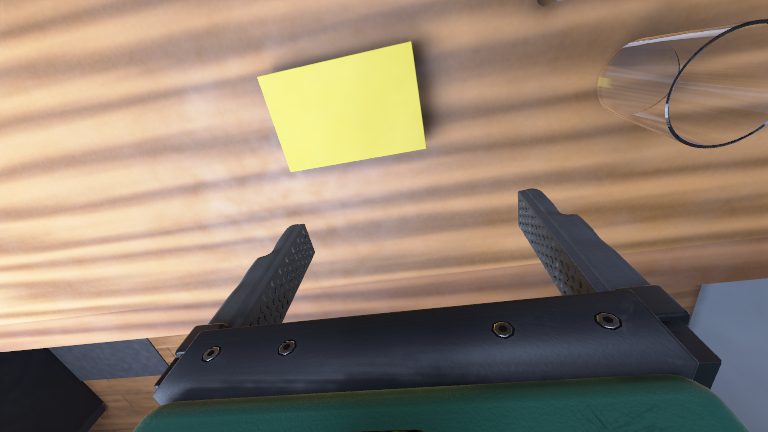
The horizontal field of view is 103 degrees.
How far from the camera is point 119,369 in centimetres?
204.1

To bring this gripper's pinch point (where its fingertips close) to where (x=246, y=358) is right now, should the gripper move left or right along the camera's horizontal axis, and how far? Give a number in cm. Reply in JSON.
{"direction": "left", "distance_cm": 4.6}

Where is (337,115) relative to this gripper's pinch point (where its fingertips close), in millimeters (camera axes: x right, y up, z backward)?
(-53, 91, -102)

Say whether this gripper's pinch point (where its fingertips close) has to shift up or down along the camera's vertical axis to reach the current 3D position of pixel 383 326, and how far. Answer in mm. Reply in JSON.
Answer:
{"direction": "down", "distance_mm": 22}

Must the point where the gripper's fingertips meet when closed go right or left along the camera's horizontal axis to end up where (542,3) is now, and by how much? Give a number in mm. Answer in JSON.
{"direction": "right", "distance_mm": 109}

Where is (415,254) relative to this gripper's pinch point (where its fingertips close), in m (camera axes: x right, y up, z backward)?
(0.024, -0.041, -0.196)

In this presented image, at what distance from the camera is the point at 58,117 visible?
0.316 m

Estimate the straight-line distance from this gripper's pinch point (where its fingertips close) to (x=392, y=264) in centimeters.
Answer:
21.2

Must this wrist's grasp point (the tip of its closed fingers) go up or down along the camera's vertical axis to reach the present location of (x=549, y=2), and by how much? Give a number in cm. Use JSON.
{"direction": "up", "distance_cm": 16.2}

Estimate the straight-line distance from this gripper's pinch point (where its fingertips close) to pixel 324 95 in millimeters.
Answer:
155

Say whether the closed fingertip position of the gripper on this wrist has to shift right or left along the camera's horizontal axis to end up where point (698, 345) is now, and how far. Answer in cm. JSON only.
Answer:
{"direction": "right", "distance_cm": 5.7}

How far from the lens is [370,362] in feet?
0.217

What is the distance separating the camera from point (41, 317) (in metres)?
0.466

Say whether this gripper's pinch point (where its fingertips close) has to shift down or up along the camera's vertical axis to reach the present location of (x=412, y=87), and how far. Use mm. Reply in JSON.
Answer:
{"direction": "up", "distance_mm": 109}

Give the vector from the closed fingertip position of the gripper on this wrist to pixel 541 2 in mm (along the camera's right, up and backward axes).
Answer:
(107, 167, -71)

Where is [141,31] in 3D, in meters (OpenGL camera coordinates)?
(-0.215, 0.163, -0.273)

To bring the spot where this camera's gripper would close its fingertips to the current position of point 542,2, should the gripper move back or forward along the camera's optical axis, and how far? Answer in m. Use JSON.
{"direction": "forward", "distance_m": 0.070}

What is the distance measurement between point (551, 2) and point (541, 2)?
0.012m
